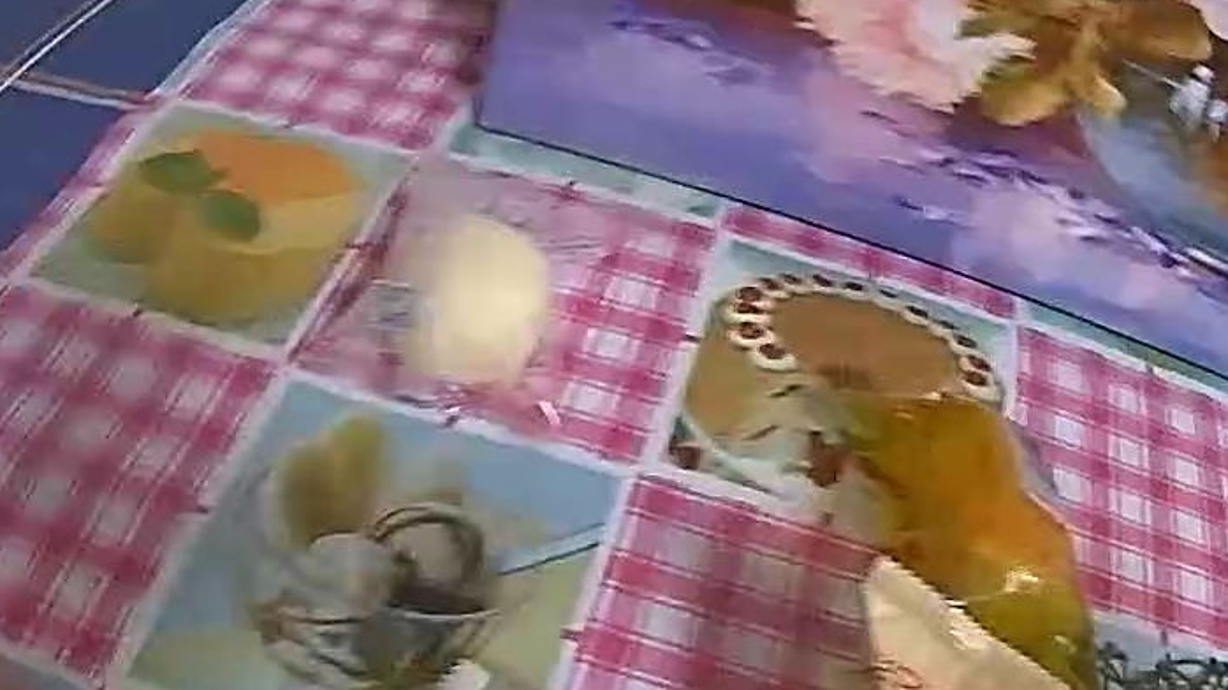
> I'm about to grab the pale round sweet at (484, 289). How wide is it? Answer in a sentence.
The estimated width of the pale round sweet at (484, 289) is 1.7 inches.
